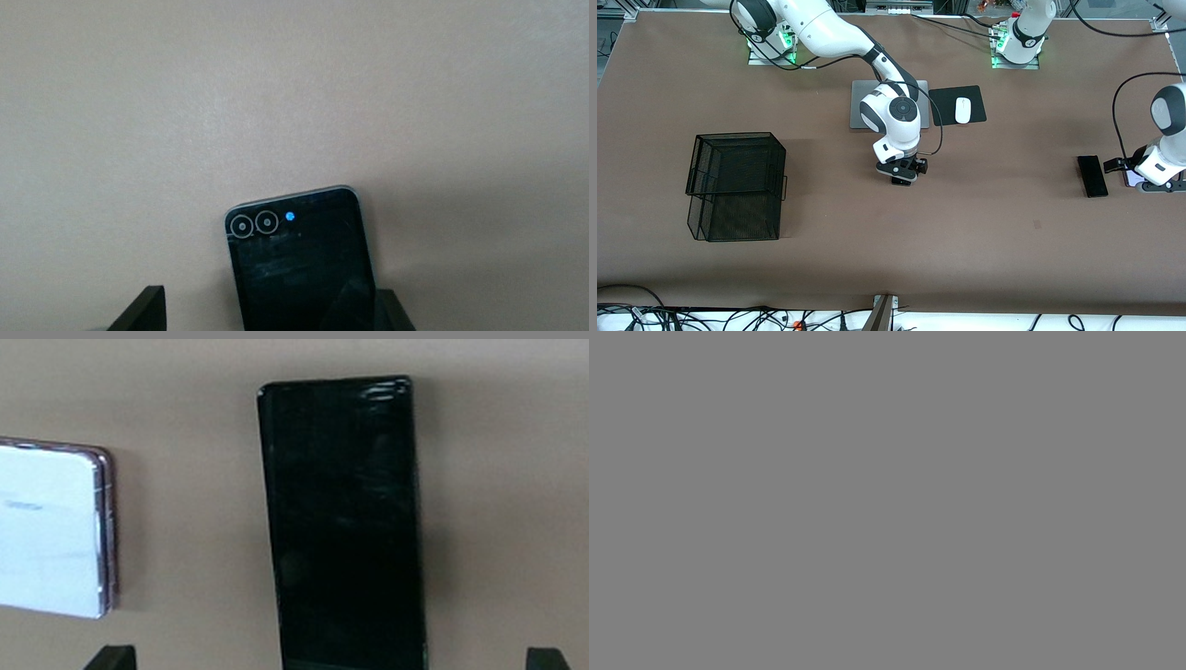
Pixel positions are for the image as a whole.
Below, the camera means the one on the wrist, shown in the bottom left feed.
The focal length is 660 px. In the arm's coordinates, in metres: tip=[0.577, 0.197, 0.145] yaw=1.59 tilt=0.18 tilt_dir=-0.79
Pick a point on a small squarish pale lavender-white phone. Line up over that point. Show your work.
Small squarish pale lavender-white phone: pixel (34, 528)
Where the gripper would land: (389, 491)
Gap right in the image: about -0.176 m
Gap up in the image: about -0.024 m
Image right, in the arm's axes = (cos(yaw), sin(yaw)) = (cos(1.59), sin(1.59)) = (-0.019, 1.000)
Image up, in the arm's axes = (-sin(yaw), cos(yaw)) = (-1.000, -0.019)
Move = gap right * image right + gap up * image up = -0.176 * (-0.019, 1.000) + (-0.024) * (-1.000, -0.019) = (0.027, -0.176) m
Target = tip + move = (0.577, 0.197) + (0.027, -0.176) = (0.604, 0.021) m
Length of the move = sqrt(0.027^2 + (-0.176)^2) = 0.178 m
Lined up before the move (within 0.02 m)? 0.178 >= 0.02, so no
